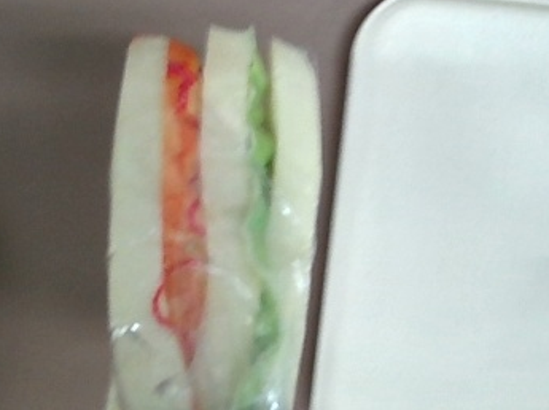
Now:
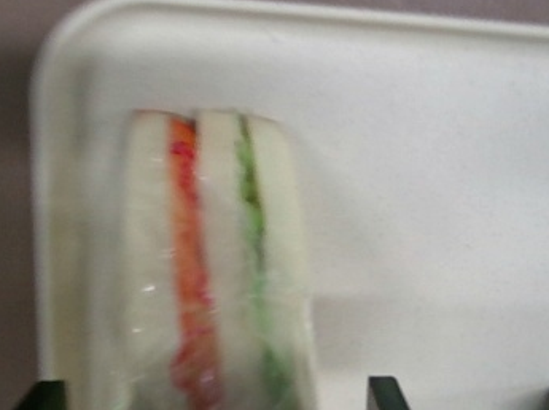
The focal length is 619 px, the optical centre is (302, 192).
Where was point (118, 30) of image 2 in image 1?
[401, 12]
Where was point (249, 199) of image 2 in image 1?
moved
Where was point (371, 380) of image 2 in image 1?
on the gripper
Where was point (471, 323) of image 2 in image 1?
out of view
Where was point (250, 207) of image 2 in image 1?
moved
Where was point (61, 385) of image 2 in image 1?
on the gripper
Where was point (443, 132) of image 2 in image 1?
out of view
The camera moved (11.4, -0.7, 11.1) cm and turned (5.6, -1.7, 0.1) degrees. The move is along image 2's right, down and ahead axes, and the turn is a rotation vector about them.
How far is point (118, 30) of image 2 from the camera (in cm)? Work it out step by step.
In image 1: (401, 12)
Lens distortion: small
Corrected for the turn = (401, 12) rotated by (-5.6, 1.7, -0.1) degrees = (417, 75)
Disparity in x = 417 − 118 = 299 px
Pixels from centre = 417 − 302 = 115 px
Depth = (focal length × move right − pixels from centre × move ahead) / disparity = (619 × 11.4 − 115 × 11.1) / 299 = (7056.6 − 1276.5) / 299 = 5780.1 / 299 = 19.3 cm
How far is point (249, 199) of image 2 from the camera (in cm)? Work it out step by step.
In image 1: it moved, so can't triangulate
Depth by eye ≈ 18.4 cm
